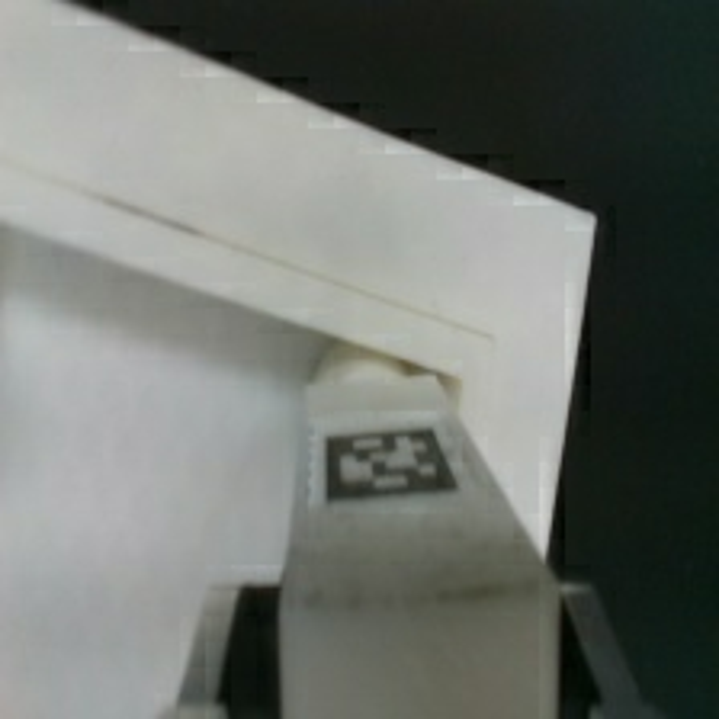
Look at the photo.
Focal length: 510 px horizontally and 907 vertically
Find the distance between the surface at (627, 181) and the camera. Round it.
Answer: The depth is 15 cm.
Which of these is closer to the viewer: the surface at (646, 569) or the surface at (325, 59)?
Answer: I'd say the surface at (325, 59).
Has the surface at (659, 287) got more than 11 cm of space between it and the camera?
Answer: yes
